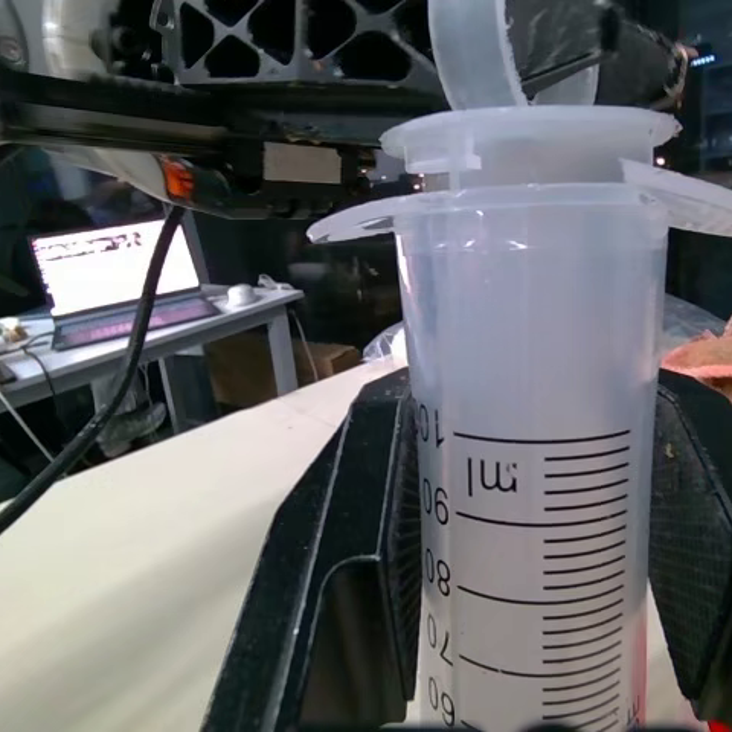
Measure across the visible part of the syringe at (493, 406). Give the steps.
Physical span ≈ 7.4 cm
Opposite edges: (421, 679), (573, 106)
Apparent span = √((573 - 421)² + (679 - 106)²) = 593 px
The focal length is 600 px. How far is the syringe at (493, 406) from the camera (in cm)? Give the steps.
Distance = focal length × physical span / apparent span = 600 × 7.4 / 593 = 7.5 cm
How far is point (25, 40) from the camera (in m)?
0.113
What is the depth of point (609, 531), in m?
0.072
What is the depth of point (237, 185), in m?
0.114
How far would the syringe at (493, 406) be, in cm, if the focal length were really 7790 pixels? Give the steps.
Distance = focal length × physical span / apparent span = 7790 × 7.4 / 593 = 97.2 cm
